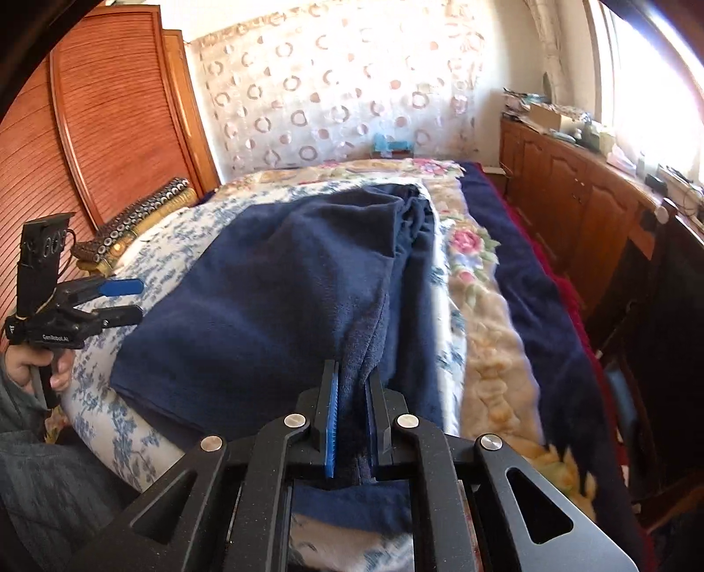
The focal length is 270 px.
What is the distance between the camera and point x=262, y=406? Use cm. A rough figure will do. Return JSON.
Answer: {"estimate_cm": 15}
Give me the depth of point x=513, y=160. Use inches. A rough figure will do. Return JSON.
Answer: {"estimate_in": 60}
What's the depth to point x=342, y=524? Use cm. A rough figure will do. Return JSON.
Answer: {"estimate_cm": 11}
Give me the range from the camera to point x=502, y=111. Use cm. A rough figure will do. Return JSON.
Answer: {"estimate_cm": 147}
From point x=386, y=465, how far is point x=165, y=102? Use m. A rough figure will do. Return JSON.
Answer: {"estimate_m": 1.68}
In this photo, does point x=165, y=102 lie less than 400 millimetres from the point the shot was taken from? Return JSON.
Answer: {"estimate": false}
